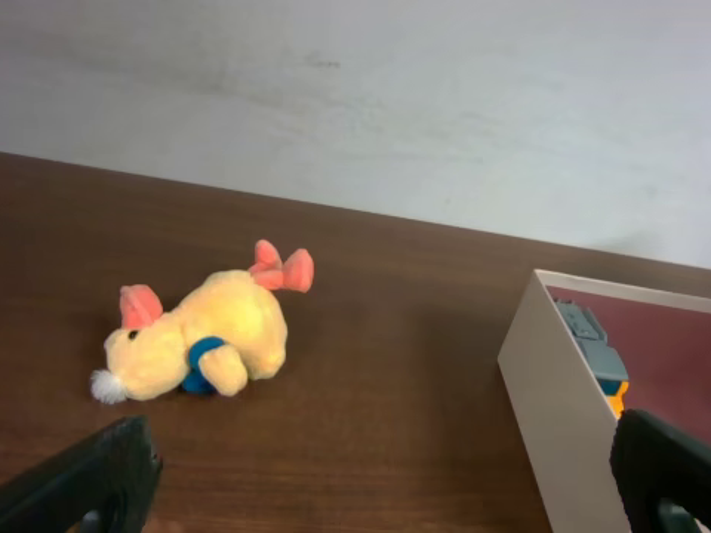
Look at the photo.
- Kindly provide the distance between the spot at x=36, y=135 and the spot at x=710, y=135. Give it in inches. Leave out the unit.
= 32.1
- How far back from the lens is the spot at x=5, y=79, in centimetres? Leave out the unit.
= 54.8
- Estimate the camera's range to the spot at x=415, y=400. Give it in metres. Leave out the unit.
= 0.348
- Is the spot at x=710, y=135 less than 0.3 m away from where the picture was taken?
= no
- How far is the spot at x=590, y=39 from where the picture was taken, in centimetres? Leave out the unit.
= 52.1
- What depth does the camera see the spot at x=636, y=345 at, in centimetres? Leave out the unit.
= 38.7
